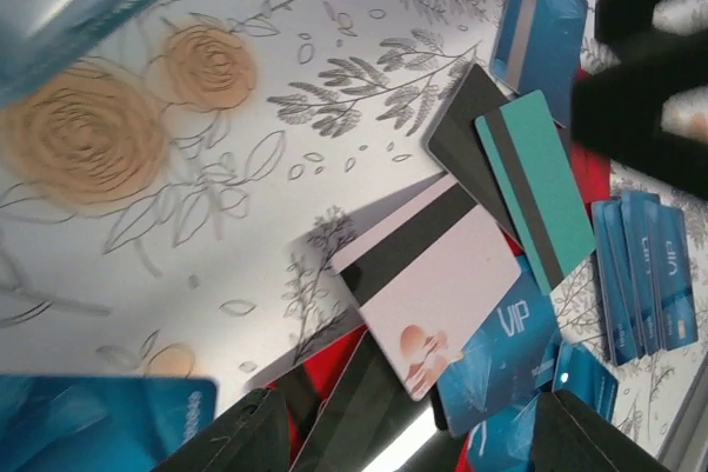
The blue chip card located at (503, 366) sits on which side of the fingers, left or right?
Relative to the end effector, the blue chip card located at (503, 366) falls on the right.

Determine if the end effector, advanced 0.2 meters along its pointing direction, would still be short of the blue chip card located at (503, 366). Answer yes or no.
No.

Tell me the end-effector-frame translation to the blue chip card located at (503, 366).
In the end effector's own frame, reaching the blue chip card located at (503, 366) takes a move of 0.036 meters to the right, 0.059 meters down and 0.086 meters forward.

